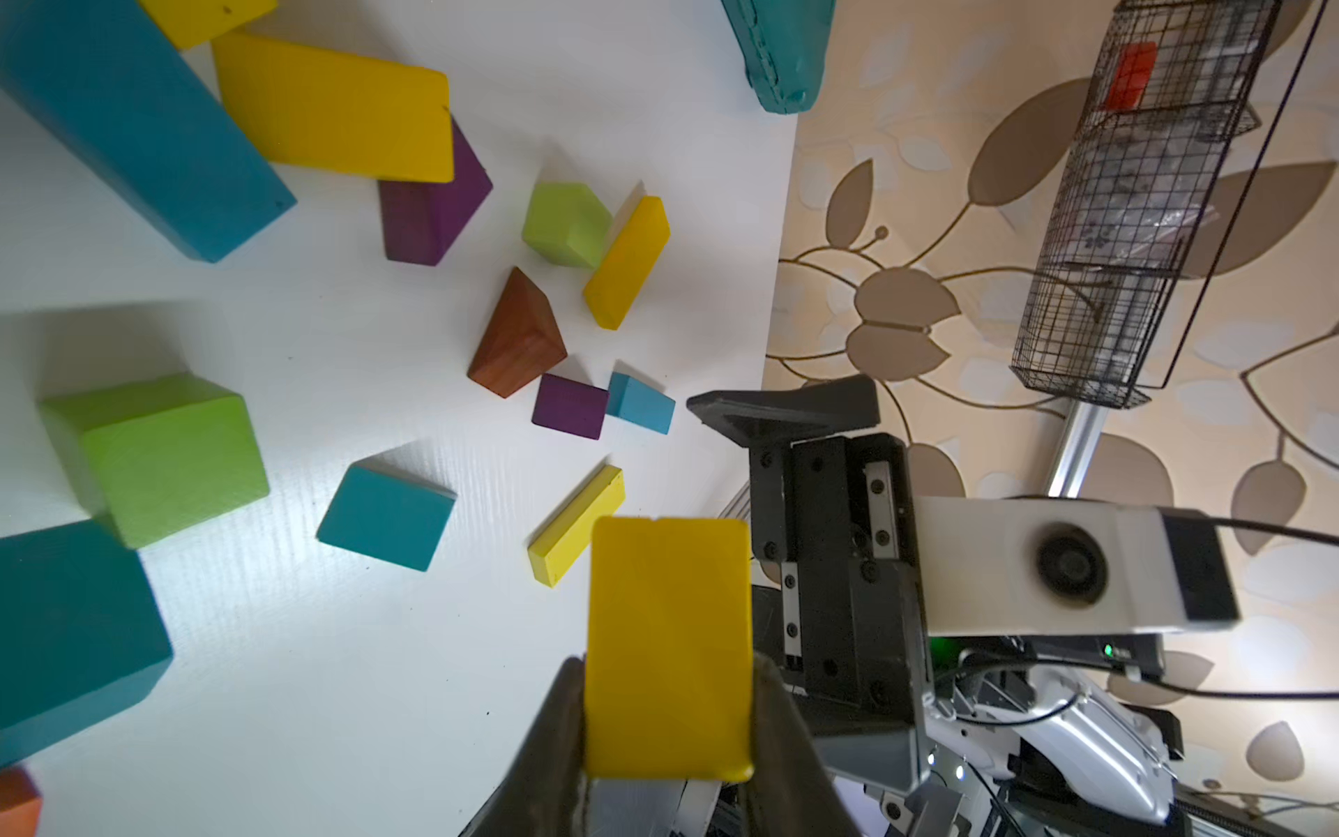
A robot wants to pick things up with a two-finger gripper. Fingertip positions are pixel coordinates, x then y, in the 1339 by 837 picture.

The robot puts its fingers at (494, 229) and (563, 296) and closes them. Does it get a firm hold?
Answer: No

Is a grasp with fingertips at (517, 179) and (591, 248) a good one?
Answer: Yes

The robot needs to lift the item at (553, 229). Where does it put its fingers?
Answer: [[524, 259], [558, 163]]

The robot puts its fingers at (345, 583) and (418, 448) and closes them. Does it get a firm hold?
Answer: Yes

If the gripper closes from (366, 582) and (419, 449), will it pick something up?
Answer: Yes

